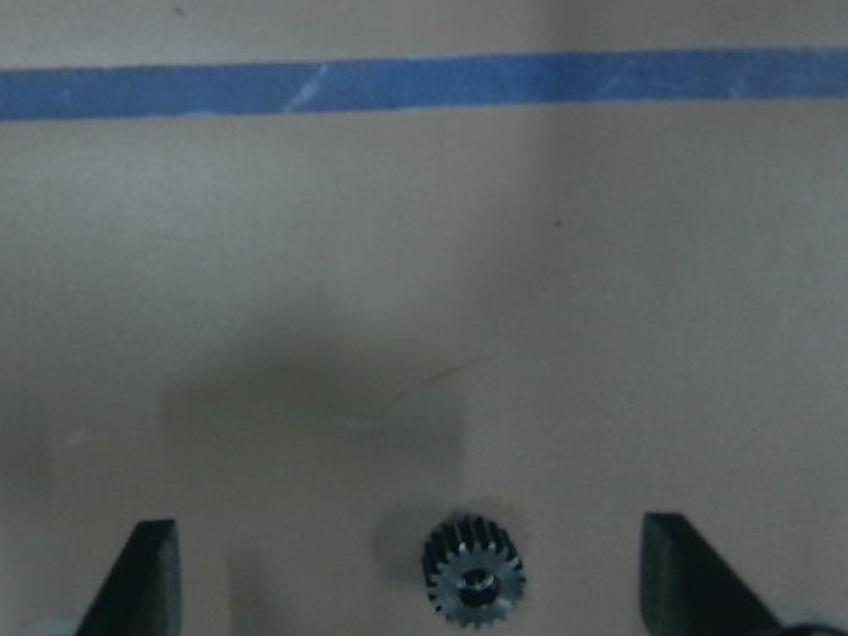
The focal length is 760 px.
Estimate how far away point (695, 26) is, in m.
0.15
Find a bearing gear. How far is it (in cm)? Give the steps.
Position in the image: (469, 561)
Endpoints: (427, 586), (521, 558)
Apparent span = √((521 - 427)² + (586 - 558)²) = 98 px
Real span ≈ 2.2 cm
Distance from the camera = focal length × real span / apparent span = 760 × 2.2 / 98 = 17.1 cm
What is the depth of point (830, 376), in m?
0.17
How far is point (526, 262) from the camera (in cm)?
16.1
